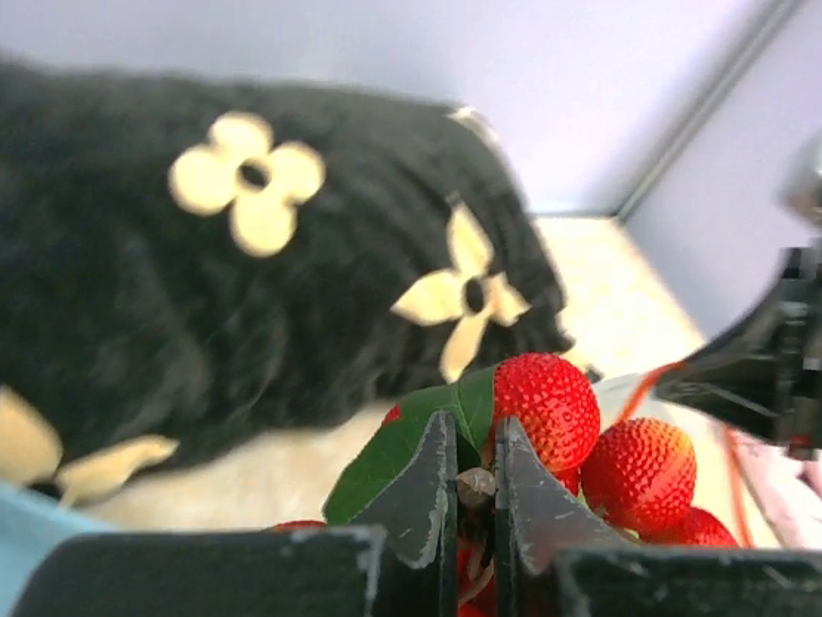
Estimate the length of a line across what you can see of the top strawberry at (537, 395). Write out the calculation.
True size ≈ 3.3 cm
Endpoints: (500, 364), (593, 444)
Size in the image = √((593 − 500)² + (444 − 364)²) = 123 px
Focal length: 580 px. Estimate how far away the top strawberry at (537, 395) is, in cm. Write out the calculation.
Distance from the camera = focal length × true size ÷ size in the image = 580 × 3.3 ÷ 123 = 15.6 cm
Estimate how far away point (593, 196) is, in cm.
100.0
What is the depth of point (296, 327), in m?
0.429
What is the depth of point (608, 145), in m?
0.907
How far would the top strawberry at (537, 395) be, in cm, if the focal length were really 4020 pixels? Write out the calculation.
Distance from the camera = focal length × true size ÷ size in the image = 4020 × 3.3 ÷ 123 = 107.9 cm
